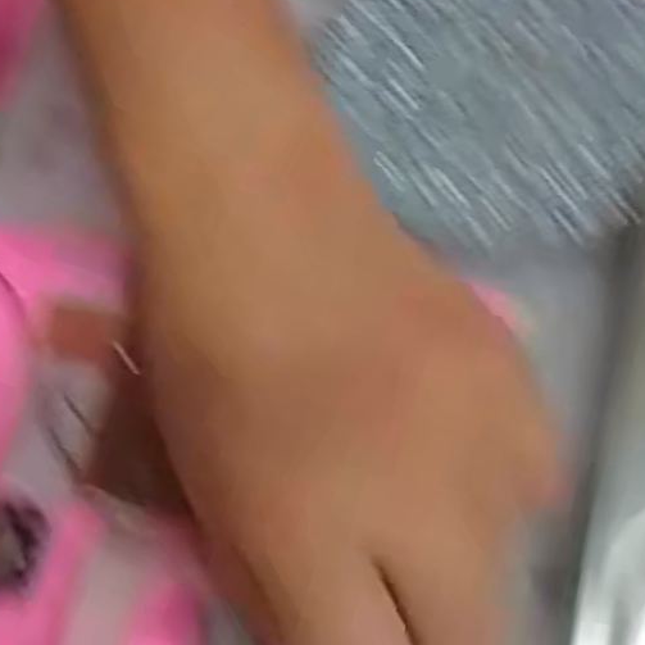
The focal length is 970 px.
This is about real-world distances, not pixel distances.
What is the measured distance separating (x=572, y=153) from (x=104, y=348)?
0.170 metres

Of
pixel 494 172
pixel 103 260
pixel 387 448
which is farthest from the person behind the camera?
pixel 494 172

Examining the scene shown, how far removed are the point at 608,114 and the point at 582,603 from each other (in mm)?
167

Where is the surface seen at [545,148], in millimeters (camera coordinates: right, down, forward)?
(77, -60, 333)

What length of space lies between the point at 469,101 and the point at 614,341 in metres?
0.103

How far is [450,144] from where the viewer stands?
13.36 inches

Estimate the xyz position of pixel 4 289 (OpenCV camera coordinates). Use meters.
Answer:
(-0.098, -0.010, 0.304)

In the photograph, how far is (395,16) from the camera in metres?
0.348

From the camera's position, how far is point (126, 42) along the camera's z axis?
254 mm

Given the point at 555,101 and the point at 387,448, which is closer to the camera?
the point at 387,448

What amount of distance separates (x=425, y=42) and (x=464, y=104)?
2.6 cm

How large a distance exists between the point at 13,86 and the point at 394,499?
0.681 meters

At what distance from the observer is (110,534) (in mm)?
281

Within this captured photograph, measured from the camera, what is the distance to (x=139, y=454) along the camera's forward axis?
10.42 inches

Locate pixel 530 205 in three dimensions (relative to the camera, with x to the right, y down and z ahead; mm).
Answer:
(71, -40, 329)

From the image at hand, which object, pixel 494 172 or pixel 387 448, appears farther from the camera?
pixel 494 172

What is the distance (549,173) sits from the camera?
33.0 cm

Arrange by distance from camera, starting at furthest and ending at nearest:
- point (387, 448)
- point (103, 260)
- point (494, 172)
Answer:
point (494, 172), point (103, 260), point (387, 448)

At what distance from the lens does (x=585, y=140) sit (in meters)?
0.333

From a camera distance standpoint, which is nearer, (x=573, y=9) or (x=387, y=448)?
(x=387, y=448)

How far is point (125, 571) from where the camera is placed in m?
0.278

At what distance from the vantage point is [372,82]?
0.344m

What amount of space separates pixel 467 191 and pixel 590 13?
8.3 centimetres
